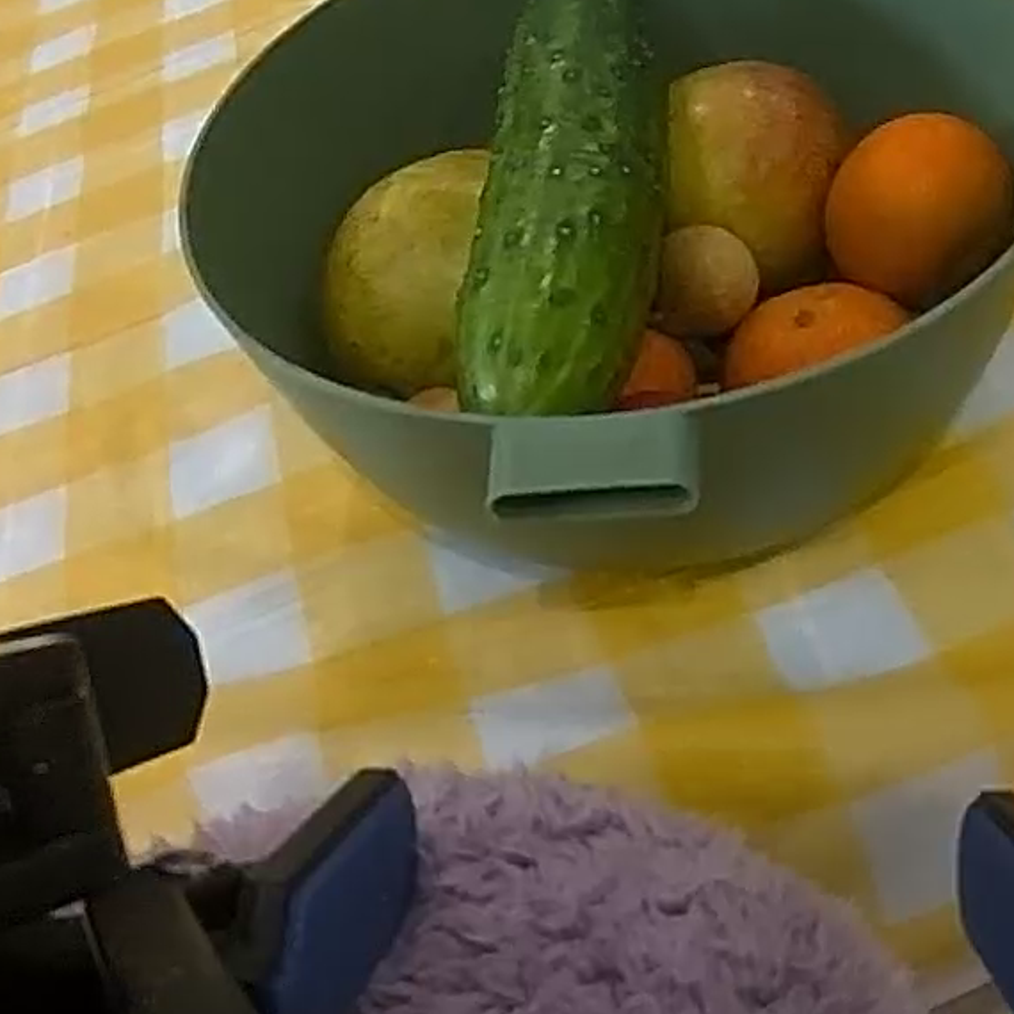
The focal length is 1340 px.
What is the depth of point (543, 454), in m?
0.206
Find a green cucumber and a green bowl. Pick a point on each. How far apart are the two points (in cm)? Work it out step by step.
Green cucumber: pixel (566, 228), depth ≈ 23.6 cm
Green bowl: pixel (872, 2), depth ≈ 31.5 cm
Difference in the image plane ≈ 10.0 cm
Depth difference = 31.5 − 23.6 = 7.9 cm
Distance = √(difference in the image plane² + depth difference²) = √(10.0² + 7.9²) = 12.7 cm
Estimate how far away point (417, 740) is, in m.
0.253
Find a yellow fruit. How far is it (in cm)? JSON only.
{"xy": [755, 132], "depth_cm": 29.2}
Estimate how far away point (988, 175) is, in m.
0.273
